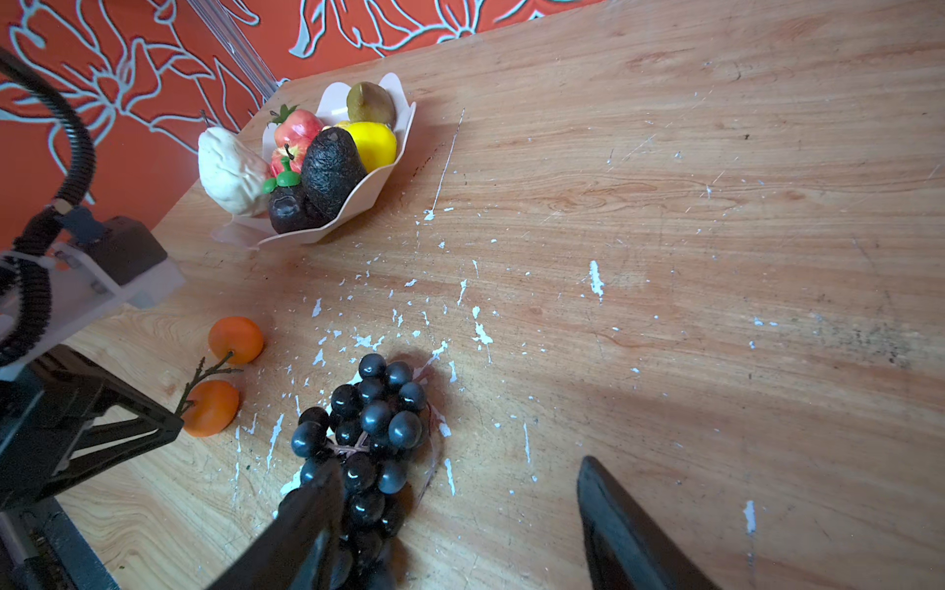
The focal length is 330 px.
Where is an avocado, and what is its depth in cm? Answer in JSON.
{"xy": [332, 168], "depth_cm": 28.4}
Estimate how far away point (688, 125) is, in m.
0.286
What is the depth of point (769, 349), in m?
0.183
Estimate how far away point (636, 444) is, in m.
0.181
